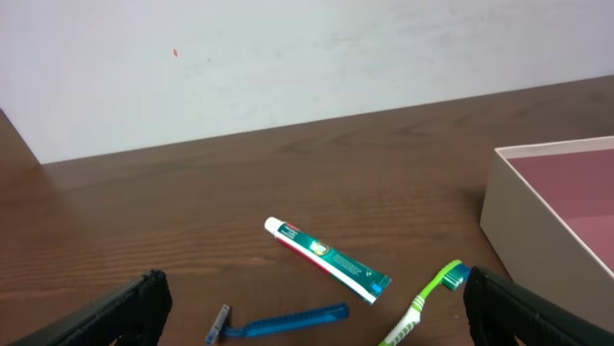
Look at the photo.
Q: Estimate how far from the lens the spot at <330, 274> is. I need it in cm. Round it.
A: 30 cm.
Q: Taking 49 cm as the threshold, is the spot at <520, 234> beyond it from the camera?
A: No.
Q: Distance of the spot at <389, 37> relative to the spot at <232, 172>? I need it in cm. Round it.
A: 35 cm.
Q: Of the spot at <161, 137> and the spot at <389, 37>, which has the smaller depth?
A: The spot at <389, 37>.
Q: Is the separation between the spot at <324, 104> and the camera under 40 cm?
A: No.
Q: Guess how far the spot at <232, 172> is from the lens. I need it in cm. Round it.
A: 50 cm.
